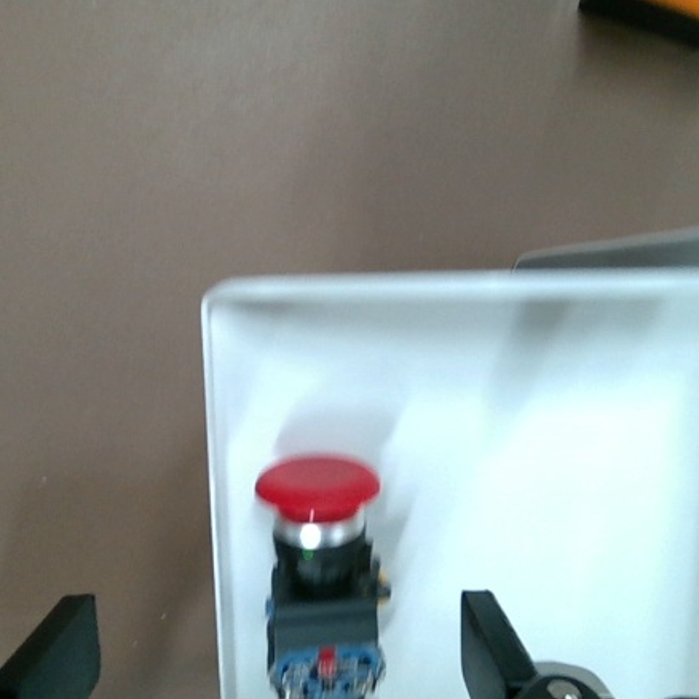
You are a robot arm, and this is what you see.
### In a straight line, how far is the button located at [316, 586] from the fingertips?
around 29 millimeters

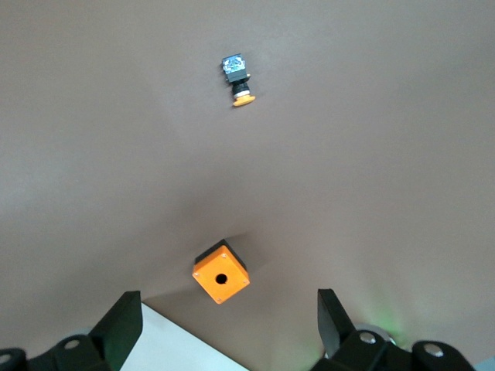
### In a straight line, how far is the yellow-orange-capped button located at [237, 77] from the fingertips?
around 405 millimeters

